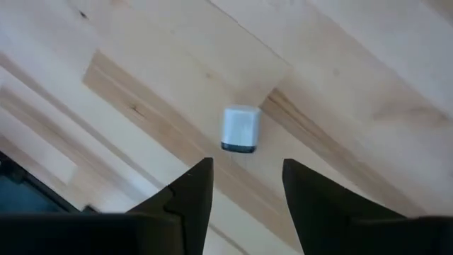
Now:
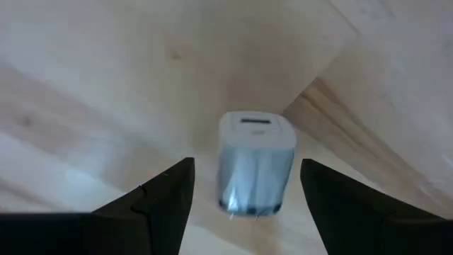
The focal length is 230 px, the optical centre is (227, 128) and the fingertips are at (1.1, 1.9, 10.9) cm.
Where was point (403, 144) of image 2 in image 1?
[330, 128]
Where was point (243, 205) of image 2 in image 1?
[232, 145]
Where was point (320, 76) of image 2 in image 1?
[276, 87]
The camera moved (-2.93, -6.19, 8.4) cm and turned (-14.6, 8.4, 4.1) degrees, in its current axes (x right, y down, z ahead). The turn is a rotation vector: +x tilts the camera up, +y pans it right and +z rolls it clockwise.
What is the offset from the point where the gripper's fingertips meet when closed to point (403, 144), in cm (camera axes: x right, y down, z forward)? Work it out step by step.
Same point in image 1: (330, 128)
Lens distortion: small
With the camera's turn undone = (330, 128) rotated by (14.6, -8.4, -4.1) degrees = (292, 63)
Disparity in x = 292 - 403 = -111 px
Pixels from centre = 292 - 227 = 65 px
Depth = (focal length × move right - pixels from centre × move ahead) / disparity = (230 × (-2.93) - 65 × 8.4) / (-111) = (-673.9 - 546) / (-111) = -1219.9 / (-111) = 11.0 cm
Right of the camera ≈ 8.6 cm
Down from the camera ≈ 0.7 cm
From the fingertips = (right, down, depth) - fingertips = (8.6, 0.7, 11.0) - (1.1, 1.9, 10.9) = (7.5, -1.2, 0.1) cm
Would closing now pinch that exact spot? no
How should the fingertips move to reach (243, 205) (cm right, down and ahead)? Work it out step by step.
Same point in image 1: (232, 145)
Lens distortion: small
With the camera's turn undone = (232, 145) rotated by (14.6, -8.4, -4.1) degrees = (197, 87)
Disparity in y = 87 - 205 = -118 px
Pixels from centre = 87 - 128 = -41 px
Depth = (focal length × move down - pixels from centre × move ahead) / disparity = (230 × (-6.19) - (-41) × 8.4) / (-118) = (-1423.7 - (-344.4)) / (-118) = -1079.3 / (-118) = 9.1 cm
Right of the camera = (x - centre x) × depth / focal length = (243 - 227) × 9.1 / 230 = 0.6 cm
Down from the camera = (y - centre y) × depth / focal length = (205 - 128) × 9.1 / 230 = 3.0 cm
From the fingertips = (right, down, depth) - fingertips = (0.6, 3.0, 9.1) - (1.1, 1.9, 10.9) = (-0.5, 1.1, -1.8) cm
Would closing now pinch that exact spot? yes
